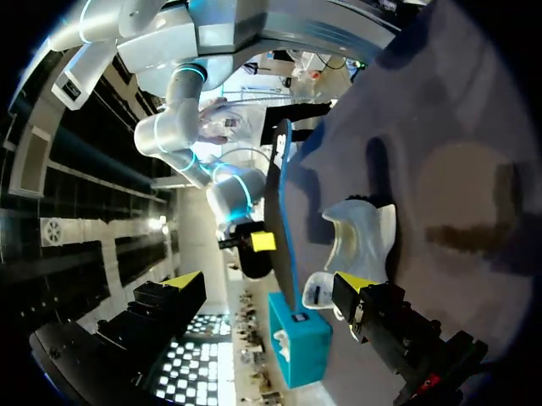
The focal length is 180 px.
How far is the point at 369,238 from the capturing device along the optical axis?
9.85 inches

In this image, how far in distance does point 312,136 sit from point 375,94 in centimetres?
32.6

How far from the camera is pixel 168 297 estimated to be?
0.06 meters

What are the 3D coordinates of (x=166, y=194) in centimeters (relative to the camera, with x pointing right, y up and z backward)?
(-385.8, 48.7, -591.1)

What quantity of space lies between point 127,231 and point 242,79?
513.9 cm

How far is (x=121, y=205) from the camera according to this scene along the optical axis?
12.747ft

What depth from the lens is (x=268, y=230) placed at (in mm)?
252

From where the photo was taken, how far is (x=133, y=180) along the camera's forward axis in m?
4.26

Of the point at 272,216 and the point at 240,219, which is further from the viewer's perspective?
the point at 240,219

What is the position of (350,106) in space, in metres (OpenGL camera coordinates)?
(0.191, 0.240, -0.346)

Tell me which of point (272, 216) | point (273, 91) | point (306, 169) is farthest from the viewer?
point (273, 91)

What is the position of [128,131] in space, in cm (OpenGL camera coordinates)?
(-403.2, 216.1, -358.3)

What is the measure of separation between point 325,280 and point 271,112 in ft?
4.77

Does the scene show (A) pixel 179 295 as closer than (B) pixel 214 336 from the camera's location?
Yes

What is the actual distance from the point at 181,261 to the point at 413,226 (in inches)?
279.19

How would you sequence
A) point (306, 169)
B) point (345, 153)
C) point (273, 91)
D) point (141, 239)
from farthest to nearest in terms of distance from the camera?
point (141, 239) > point (273, 91) > point (306, 169) > point (345, 153)

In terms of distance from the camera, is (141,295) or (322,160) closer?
(141,295)

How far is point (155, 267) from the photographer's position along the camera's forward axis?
5350mm

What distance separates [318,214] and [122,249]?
18.854ft

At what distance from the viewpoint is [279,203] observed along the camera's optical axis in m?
0.20

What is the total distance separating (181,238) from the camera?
6022 millimetres

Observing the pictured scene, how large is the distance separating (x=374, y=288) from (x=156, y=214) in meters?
7.10

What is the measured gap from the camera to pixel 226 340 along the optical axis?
5144mm
